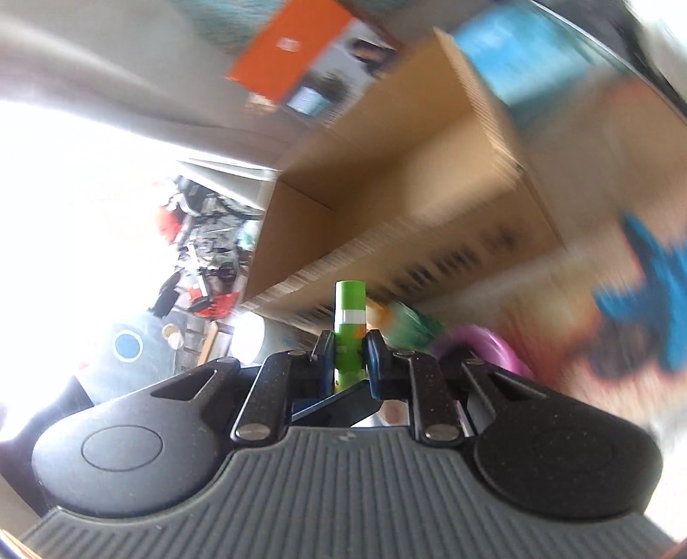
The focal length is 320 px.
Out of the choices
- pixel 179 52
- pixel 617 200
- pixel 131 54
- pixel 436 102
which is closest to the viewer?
pixel 617 200

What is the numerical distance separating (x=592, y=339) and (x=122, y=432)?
245 millimetres

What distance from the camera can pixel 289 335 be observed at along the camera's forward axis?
1.024ft

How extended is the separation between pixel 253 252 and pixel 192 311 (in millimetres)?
1581

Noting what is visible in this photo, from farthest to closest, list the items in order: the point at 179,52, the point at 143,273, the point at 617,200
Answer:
the point at 143,273 → the point at 179,52 → the point at 617,200

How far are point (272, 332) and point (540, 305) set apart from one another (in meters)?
0.238

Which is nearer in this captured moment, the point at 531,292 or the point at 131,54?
the point at 531,292

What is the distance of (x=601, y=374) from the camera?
15.3 centimetres

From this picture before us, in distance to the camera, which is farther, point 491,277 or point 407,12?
point 407,12

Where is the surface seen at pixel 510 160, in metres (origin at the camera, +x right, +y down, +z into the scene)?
(0.084, -0.053, 0.145)

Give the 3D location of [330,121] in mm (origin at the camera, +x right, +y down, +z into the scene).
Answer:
(-21, -175, 371)

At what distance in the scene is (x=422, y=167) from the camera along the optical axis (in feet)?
1.241

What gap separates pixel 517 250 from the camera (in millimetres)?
204

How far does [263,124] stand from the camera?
4.757ft

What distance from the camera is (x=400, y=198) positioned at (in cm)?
38.9

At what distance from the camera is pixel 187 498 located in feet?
0.125

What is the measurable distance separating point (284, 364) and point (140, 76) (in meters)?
1.576

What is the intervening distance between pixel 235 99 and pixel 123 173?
4.013 feet

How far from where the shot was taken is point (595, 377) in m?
0.155

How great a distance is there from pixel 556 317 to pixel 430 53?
0.277 meters

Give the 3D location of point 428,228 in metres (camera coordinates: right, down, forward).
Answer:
(0.048, -0.021, 0.188)

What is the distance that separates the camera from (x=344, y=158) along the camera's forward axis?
0.416 m
